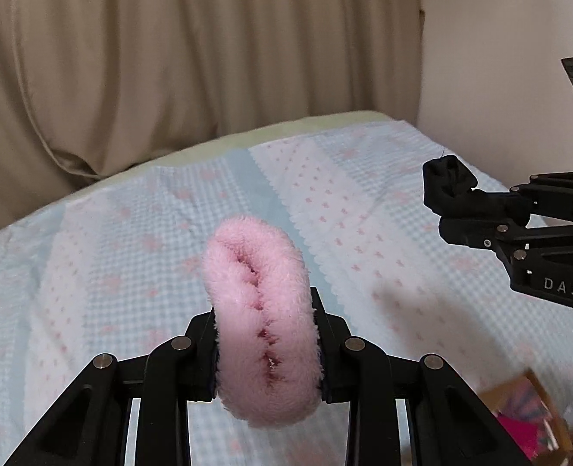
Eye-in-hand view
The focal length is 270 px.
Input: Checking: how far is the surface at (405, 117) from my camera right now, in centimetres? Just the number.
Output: 92.6
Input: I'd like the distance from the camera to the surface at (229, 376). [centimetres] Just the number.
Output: 7.3
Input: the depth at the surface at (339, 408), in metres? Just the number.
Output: 0.267
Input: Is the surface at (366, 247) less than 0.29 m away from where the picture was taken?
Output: no
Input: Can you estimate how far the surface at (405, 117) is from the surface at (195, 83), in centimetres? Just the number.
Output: 79.3
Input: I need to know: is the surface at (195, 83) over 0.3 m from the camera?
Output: yes
